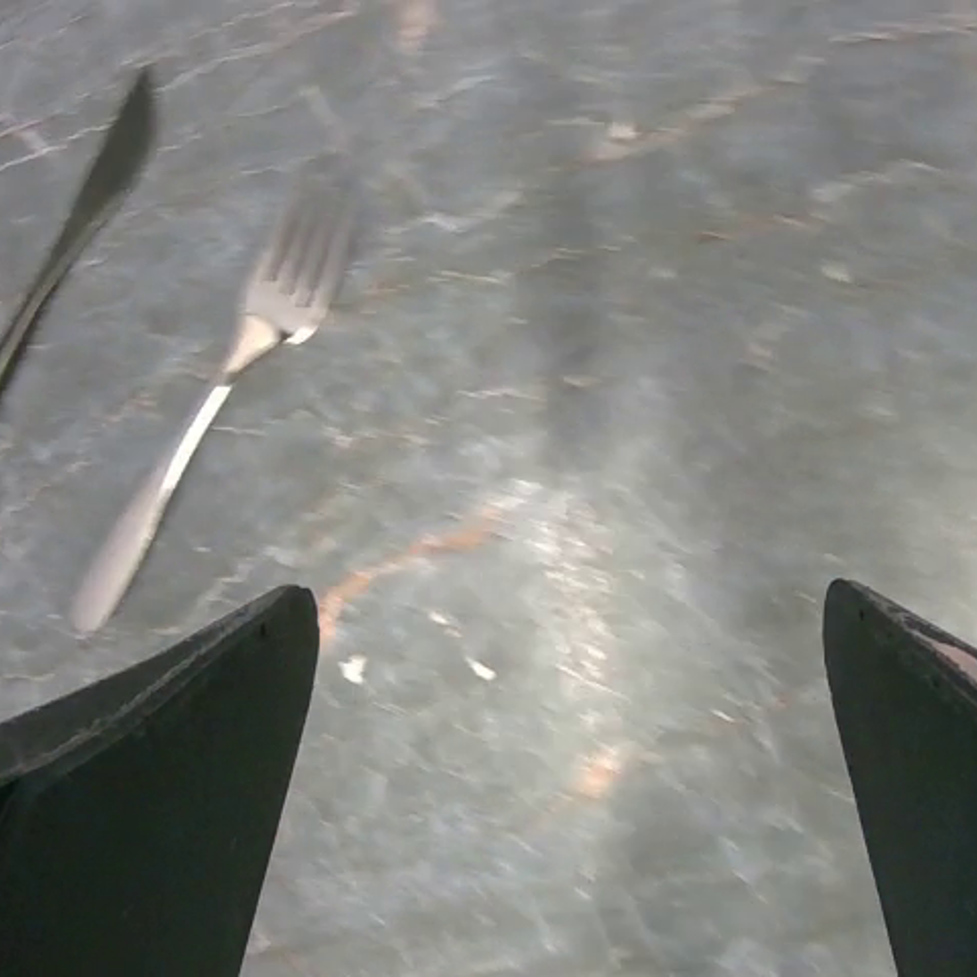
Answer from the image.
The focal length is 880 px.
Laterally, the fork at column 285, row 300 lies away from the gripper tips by 0.09 m left.
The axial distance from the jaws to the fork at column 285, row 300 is 0.16 m.
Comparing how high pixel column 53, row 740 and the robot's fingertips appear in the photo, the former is lower.
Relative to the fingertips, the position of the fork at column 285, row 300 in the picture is higher.
